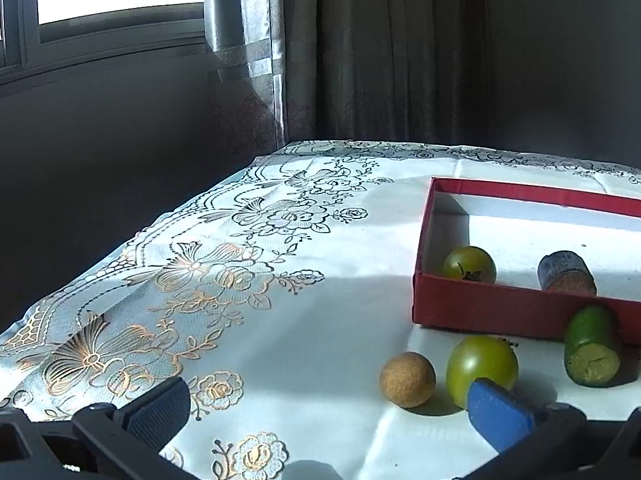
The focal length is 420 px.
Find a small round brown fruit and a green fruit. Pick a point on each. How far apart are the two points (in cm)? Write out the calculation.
Small round brown fruit: at (405, 378), depth ≈ 18.0 cm
Green fruit: at (487, 358), depth ≈ 17.2 cm
Offset in the image plane ≈ 3.6 cm
Depth offset = 18.0 - 17.2 = 0.8 cm
Distance = √(offset in the image plane² + depth offset²) = √(3.6² + 0.8²) = 3.7 cm
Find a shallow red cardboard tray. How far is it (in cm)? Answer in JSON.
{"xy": [443, 304], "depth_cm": 22.7}
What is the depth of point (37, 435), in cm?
7.2
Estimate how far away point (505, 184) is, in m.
0.358
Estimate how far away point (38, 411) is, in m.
0.181
